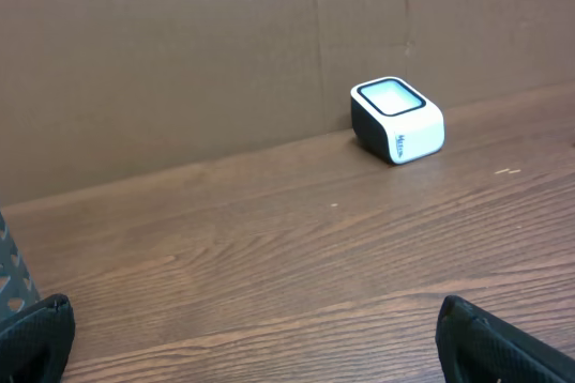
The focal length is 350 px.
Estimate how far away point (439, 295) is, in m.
0.287
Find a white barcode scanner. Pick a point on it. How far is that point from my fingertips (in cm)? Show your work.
Where the fingertips would meet: at (247, 314), depth ≈ 9.5 cm
White barcode scanner: at (397, 122), depth ≈ 46.1 cm
Ahead = object depth - fingertip depth = 46.1 - 9.5 = 36.6 cm
Right of the fingertips ≈ 19.6 cm
Down from the fingertips ≈ -12.6 cm
Total distance = √(ahead² + right² + down²) = √(36.6² + 19.6² + (-12.6)²) = 43.4 cm
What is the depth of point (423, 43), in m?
0.564
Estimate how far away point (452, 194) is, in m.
0.400
